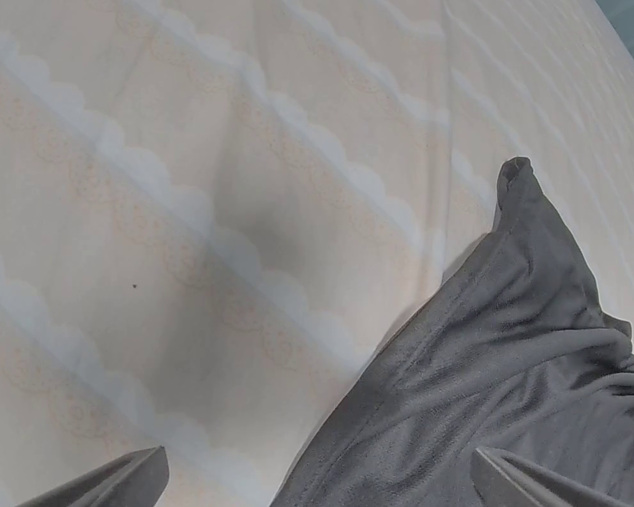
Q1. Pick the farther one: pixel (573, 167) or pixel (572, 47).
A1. pixel (572, 47)

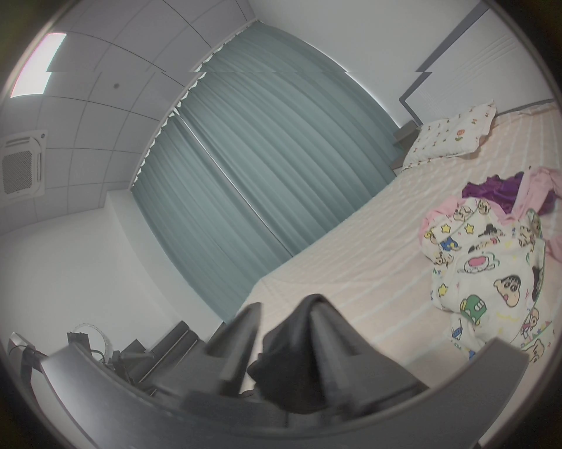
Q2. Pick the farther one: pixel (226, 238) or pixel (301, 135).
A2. pixel (226, 238)

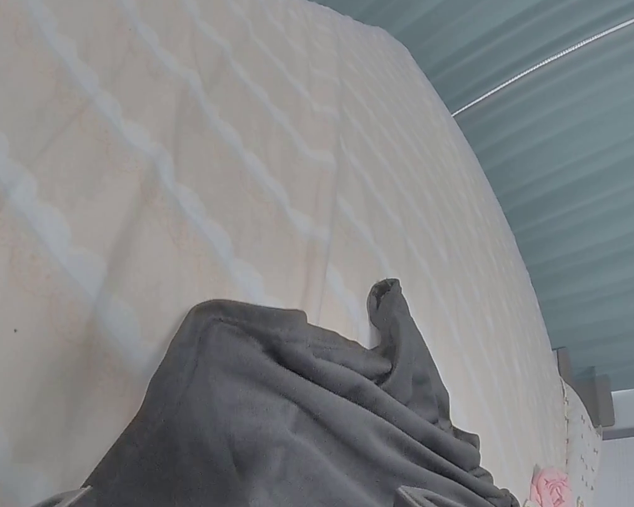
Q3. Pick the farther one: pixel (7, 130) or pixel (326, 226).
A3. pixel (326, 226)

